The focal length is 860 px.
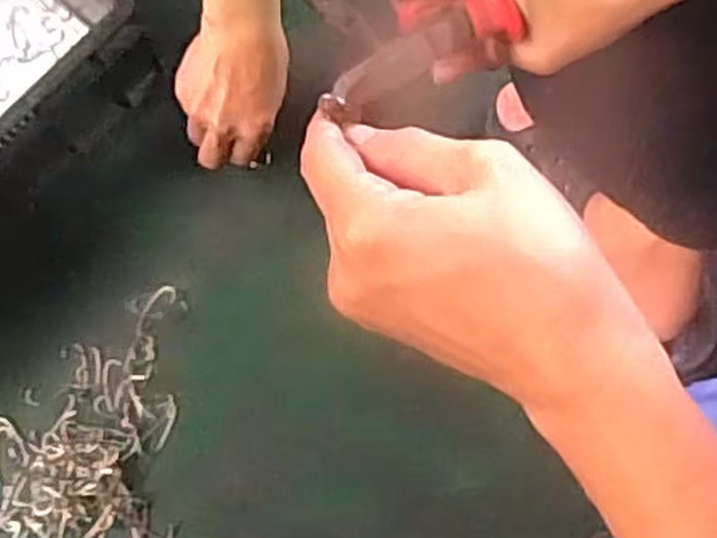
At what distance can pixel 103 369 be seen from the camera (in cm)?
63.3

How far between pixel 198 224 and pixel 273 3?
0.176 m

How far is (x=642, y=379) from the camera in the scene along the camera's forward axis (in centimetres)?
23.4

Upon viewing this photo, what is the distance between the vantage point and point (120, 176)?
2.127 ft

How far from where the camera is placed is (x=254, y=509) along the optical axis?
2.001 feet

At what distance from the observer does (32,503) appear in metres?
0.609

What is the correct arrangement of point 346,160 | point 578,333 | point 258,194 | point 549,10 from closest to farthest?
point 578,333 → point 346,160 → point 549,10 → point 258,194

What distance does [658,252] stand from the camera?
515 mm

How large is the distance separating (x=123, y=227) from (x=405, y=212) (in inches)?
17.38

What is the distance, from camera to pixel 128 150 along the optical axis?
25.74 inches

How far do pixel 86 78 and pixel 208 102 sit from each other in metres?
0.083

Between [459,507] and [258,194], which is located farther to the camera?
[258,194]

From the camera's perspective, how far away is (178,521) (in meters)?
0.608

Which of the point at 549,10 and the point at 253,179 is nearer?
the point at 549,10

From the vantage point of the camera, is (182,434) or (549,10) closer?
(549,10)

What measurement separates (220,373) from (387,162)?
0.390m

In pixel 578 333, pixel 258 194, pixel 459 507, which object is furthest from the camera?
pixel 258 194

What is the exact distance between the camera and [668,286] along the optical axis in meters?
0.525

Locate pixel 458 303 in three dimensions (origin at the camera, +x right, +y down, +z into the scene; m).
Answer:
(0.028, 0.009, 0.240)

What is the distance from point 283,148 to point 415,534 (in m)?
0.307

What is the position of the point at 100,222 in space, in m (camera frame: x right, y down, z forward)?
(-0.188, -0.035, 0.636)

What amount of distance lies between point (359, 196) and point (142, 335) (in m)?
0.422

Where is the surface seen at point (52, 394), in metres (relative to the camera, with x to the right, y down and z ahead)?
(-0.219, 0.089, 0.631)
